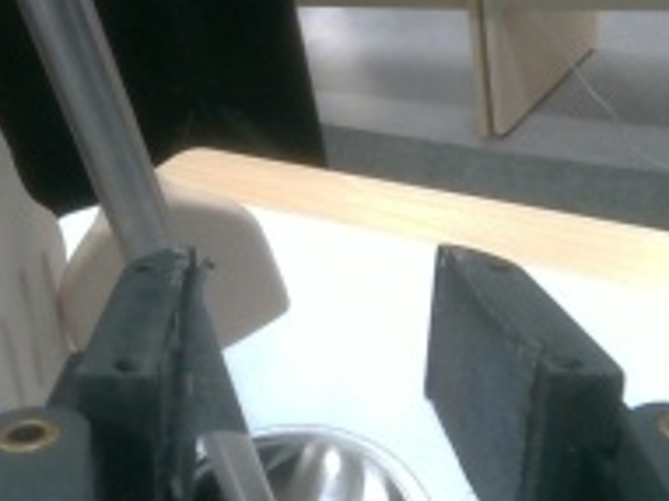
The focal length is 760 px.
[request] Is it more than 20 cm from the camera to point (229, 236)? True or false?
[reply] true
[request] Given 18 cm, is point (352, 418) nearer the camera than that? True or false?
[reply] false
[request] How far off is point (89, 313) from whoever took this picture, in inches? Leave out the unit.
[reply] 11.4
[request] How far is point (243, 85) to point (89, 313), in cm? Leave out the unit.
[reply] 123.7
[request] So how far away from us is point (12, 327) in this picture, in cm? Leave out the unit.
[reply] 24.5
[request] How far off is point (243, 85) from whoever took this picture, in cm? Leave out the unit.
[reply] 147.4
